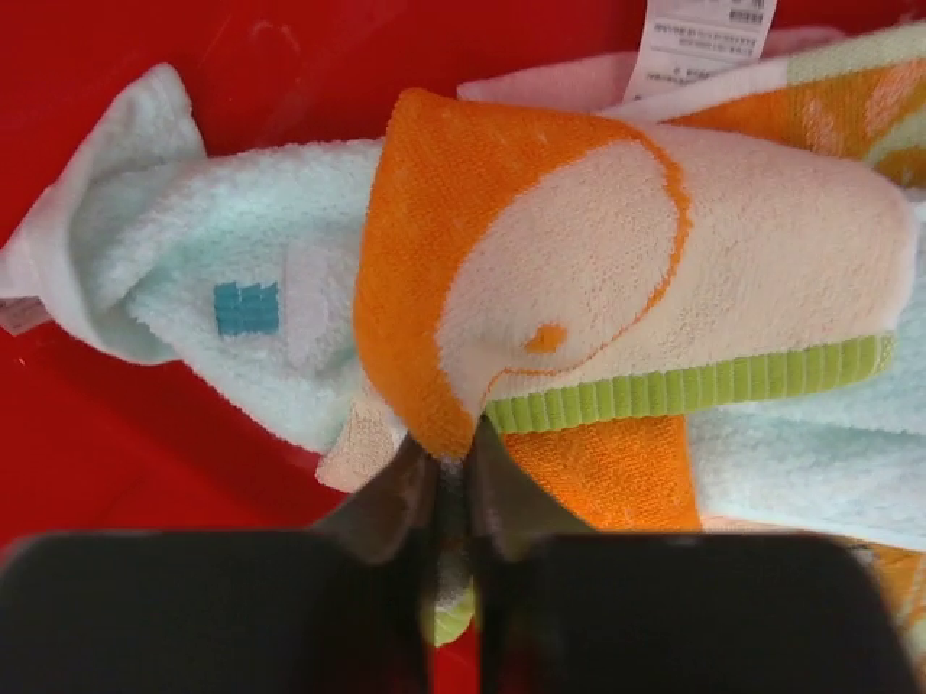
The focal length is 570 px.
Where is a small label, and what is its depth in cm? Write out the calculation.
Pixel: (696, 39)
Opposite edges: (640, 50), (761, 50)
Size in pixels = 761 - 640 = 121 px
Physical size ≈ 3.0 cm
Depth = focal length * physical size / size in pixels = 570 * 3.0 / 121 = 14.1 cm
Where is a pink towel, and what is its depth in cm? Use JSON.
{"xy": [586, 86], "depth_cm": 14.7}
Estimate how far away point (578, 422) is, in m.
0.14
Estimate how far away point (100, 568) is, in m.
0.03
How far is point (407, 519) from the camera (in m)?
0.08
